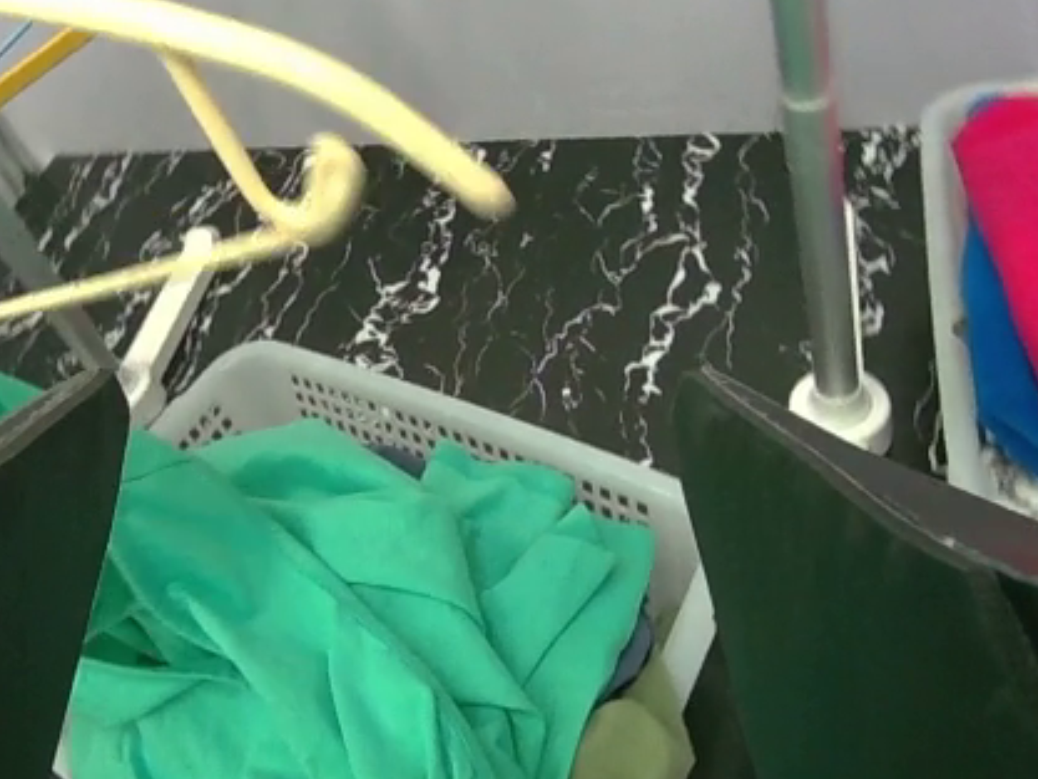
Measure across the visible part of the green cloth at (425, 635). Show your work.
Physical size: about 21.5 cm
Opposite edges: (110, 635), (626, 635)
Apparent size = 626 - 110 = 516 px
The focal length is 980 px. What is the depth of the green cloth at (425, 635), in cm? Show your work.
Distance = focal length * physical size / apparent size = 980 * 21.5 / 516 = 40.8 cm
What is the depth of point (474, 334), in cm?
74.3
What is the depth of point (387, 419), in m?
0.588
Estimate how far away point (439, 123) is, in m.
0.918
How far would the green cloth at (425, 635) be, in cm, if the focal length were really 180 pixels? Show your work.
Distance = focal length * physical size / apparent size = 180 * 21.5 / 516 = 7.5 cm
